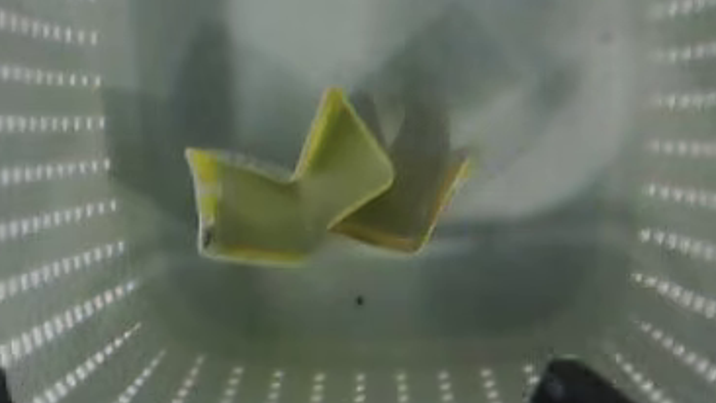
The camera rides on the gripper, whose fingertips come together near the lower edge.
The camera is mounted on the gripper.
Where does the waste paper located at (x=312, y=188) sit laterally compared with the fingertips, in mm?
right: 11 millimeters
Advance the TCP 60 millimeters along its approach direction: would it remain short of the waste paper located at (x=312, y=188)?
yes
